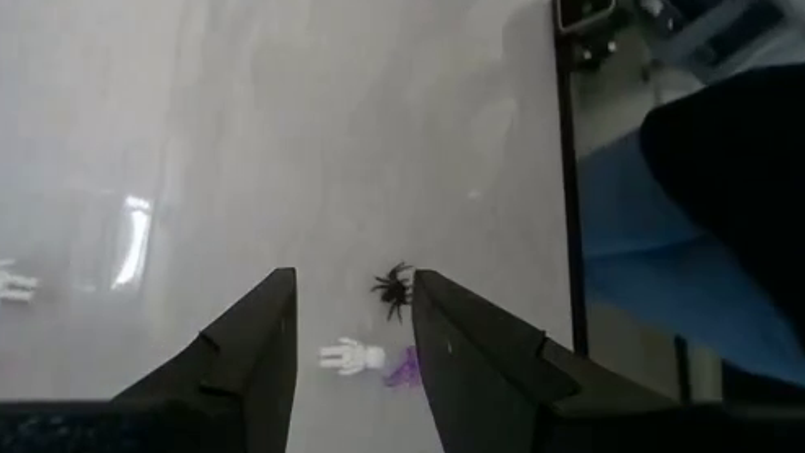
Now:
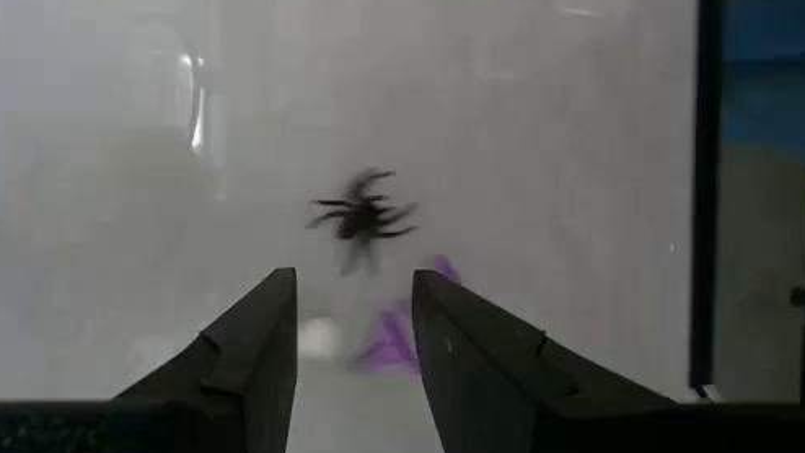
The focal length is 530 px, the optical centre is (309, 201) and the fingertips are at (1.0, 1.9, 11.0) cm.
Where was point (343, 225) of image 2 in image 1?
[386, 293]
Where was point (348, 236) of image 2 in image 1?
[388, 300]
